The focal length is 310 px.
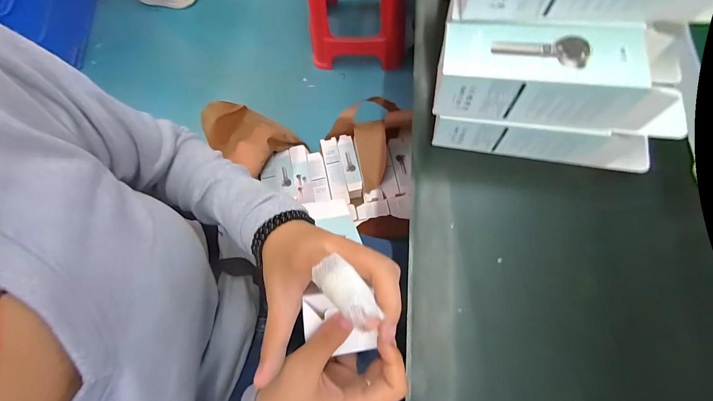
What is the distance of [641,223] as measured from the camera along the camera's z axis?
332mm

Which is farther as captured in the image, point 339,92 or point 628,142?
point 339,92

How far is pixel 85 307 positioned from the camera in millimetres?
172

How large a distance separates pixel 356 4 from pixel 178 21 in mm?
1066

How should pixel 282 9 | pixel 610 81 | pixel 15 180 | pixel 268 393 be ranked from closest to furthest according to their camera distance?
pixel 15 180 → pixel 268 393 → pixel 610 81 → pixel 282 9

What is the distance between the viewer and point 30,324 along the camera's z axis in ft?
0.491

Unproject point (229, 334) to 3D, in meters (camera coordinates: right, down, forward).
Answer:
(-0.151, 0.159, 0.365)

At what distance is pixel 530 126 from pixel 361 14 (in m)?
1.467

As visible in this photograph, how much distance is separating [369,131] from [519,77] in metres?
0.857

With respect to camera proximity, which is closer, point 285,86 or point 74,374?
point 74,374

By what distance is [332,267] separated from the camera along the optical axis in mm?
169

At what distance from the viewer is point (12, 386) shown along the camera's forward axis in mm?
144

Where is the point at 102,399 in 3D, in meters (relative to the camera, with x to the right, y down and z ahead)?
(-0.150, 0.117, 0.181)

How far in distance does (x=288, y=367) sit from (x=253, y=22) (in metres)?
2.042

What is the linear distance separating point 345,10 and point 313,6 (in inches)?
16.93

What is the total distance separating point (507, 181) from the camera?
0.370 metres

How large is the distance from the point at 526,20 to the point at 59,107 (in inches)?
13.71

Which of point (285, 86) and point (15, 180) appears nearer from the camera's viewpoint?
point (15, 180)

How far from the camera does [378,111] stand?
1.135 metres

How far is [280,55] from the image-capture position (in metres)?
1.917

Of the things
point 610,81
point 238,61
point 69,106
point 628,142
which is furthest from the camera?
point 238,61

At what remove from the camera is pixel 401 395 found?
0.217m

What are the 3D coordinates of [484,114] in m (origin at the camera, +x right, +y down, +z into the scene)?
(0.127, -0.085, 0.304)
